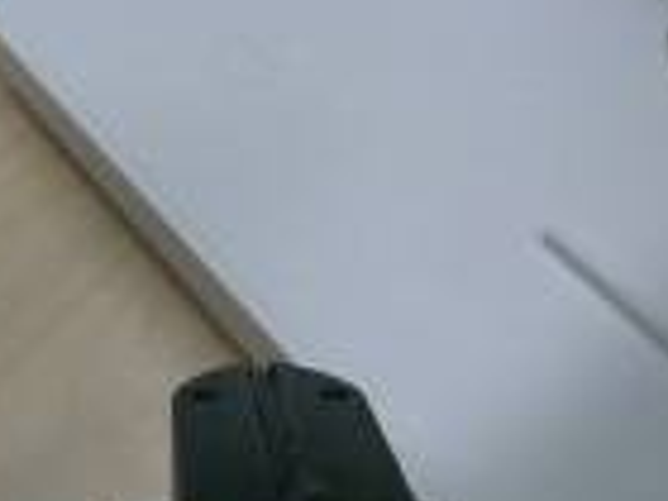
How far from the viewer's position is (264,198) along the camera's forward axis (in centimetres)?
13.8

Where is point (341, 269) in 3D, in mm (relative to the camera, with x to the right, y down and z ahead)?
(1, 3, 133)

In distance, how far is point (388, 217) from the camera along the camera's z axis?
0.139m

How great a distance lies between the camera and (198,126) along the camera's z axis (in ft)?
0.475

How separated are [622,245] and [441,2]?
5.0 centimetres

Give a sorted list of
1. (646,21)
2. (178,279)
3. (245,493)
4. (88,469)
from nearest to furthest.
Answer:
1. (245,493)
2. (88,469)
3. (178,279)
4. (646,21)

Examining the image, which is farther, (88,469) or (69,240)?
(69,240)

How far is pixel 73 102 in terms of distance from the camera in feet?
0.473

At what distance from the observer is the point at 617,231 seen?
0.470ft

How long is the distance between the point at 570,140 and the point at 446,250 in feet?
0.091

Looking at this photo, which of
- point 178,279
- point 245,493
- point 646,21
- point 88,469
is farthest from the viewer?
point 646,21

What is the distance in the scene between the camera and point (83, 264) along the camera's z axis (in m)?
0.143

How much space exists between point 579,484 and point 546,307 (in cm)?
2.4

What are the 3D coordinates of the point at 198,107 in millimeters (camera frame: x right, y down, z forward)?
(-19, -20, 147)

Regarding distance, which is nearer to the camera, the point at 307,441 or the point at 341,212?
the point at 307,441

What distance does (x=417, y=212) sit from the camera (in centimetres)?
14.0

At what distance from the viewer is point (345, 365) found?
0.407 ft

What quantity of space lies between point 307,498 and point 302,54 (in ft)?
0.296

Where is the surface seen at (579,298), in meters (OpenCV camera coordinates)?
(0.030, 0.006, 0.136)

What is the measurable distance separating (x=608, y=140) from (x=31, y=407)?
8.7cm

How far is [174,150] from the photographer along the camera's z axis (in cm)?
14.1
